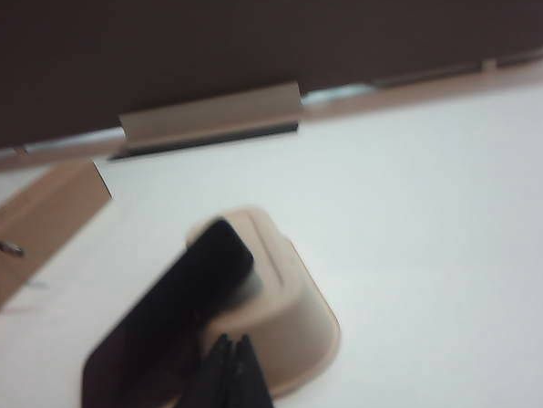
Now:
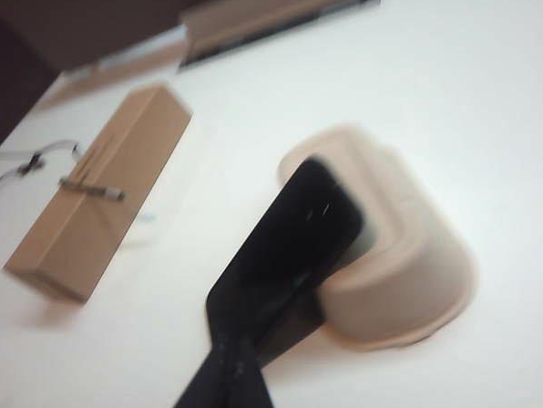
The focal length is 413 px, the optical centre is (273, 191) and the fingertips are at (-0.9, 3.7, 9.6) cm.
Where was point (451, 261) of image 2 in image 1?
[321, 315]
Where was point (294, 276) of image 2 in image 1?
[182, 319]
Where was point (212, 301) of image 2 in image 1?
[92, 362]
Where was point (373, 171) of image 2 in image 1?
[269, 240]
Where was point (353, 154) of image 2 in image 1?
[255, 228]
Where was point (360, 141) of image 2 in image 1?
[262, 219]
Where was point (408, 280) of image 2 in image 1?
[282, 327]
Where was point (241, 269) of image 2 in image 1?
[131, 324]
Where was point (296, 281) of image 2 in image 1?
[182, 323]
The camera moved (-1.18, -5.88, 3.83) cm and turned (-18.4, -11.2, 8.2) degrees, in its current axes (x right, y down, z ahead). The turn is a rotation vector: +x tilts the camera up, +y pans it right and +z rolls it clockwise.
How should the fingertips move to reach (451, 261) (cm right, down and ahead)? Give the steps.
Match in image 1: (321, 315)
Lens distortion: small
Without the rotation = (321, 315) rotated by (18.4, 11.2, -8.2) degrees = (411, 167)
Disparity in y = 167 - 261 = -94 px
Pixels from centre = 167 - 191 = -24 px
Depth = (focal length * move down - pixels from centre * move ahead) / disparity = (413 * (-5.88) - (-24) * 3.83) / (-94) = (-2428.44 - (-91.92)) / (-94) = -2336.52 / (-94) = 24.9 cm
Right of the camera = (x - centre x) * depth / focal length = (451 - 273) * 24.9 / 413 = 10.7 cm
Down from the camera = (y - centre y) * depth / focal length = (261 - 191) * 24.9 / 413 = 4.2 cm
Offset = (right, down, depth) - fingertips = (10.7, 4.2, 24.9) - (-0.9, 3.7, 9.6) = (11.6, 0.5, 15.3) cm
If I closed now, would that point be between the fingertips? no
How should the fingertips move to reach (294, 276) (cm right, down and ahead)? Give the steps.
Match in image 1: (182, 319)
Lens distortion: small
Without the rotation = (182, 319) rotated by (18.4, 11.2, -8.2) degrees = (275, 187)
Disparity in y = 187 - 276 = -89 px
Pixels from centre = 187 - 191 = -4 px
Depth = (focal length * move down - pixels from centre * move ahead) / disparity = (413 * (-5.88) - (-4) * 3.83) / (-89) = (-2428.44 - (-15.32)) / (-89) = -2413.12 / (-89) = 27.1 cm
Right of the camera = (x - centre x) * depth / focal length = (294 - 273) * 27.1 / 413 = 1.4 cm
Down from the camera = (y - centre y) * depth / focal length = (276 - 191) * 27.1 / 413 = 5.6 cm
Offset = (right, down, depth) - fingertips = (1.4, 5.6, 27.1) - (-0.9, 3.7, 9.6) = (2.3, 1.9, 17.5) cm
If I closed now, would that point be between the fingertips? no
